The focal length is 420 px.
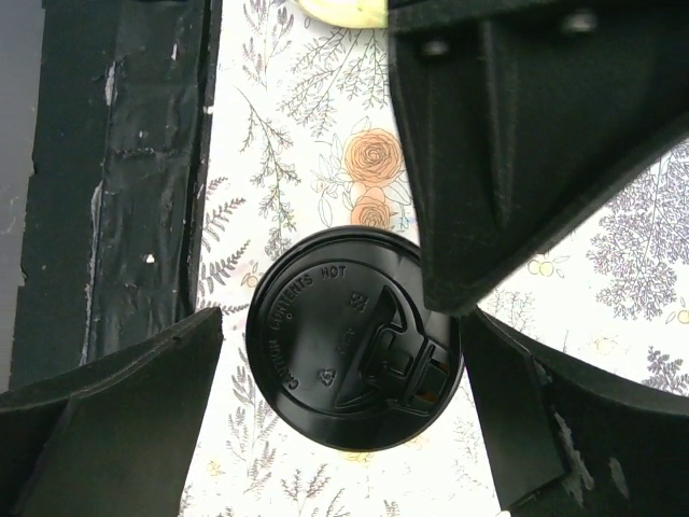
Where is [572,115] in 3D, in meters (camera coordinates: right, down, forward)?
(0.048, -0.031, 0.088)

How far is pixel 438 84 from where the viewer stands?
10.2 cm

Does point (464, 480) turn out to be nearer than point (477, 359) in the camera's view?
No

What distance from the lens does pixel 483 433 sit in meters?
0.125

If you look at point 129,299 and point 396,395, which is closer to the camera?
point 396,395

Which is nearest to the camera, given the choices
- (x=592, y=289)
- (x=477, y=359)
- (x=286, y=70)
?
(x=477, y=359)

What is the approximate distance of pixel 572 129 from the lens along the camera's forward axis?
0.089 m

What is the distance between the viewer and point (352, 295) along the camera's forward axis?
158 mm

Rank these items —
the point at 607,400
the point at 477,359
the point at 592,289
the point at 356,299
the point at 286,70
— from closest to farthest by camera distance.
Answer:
the point at 607,400
the point at 477,359
the point at 356,299
the point at 592,289
the point at 286,70

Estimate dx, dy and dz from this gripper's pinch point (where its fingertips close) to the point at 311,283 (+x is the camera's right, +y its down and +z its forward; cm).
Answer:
(-1.1, -1.1, 0.9)

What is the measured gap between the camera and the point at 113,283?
296 millimetres

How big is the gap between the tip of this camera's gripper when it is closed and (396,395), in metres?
0.038

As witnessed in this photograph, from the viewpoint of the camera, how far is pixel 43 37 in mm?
309

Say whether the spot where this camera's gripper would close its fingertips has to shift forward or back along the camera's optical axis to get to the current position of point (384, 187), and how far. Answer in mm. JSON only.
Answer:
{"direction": "forward", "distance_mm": 134}

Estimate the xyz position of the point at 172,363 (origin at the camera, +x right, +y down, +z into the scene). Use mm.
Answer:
(-44, 25, 107)

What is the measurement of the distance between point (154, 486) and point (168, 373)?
0.084 ft

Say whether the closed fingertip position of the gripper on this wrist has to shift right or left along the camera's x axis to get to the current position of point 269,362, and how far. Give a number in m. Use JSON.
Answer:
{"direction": "left", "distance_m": 0.027}

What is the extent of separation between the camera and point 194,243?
0.965 feet

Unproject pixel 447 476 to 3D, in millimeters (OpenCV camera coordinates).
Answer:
(66, 137, 271)

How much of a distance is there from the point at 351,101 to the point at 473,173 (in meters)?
0.204

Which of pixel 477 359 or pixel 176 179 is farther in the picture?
pixel 176 179

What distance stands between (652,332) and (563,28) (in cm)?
25.5

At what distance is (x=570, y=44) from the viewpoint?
0.084m

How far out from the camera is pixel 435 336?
0.158 m

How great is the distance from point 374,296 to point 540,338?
16.5 cm

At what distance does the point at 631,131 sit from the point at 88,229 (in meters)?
0.321

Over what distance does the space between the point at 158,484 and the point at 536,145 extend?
0.117 m
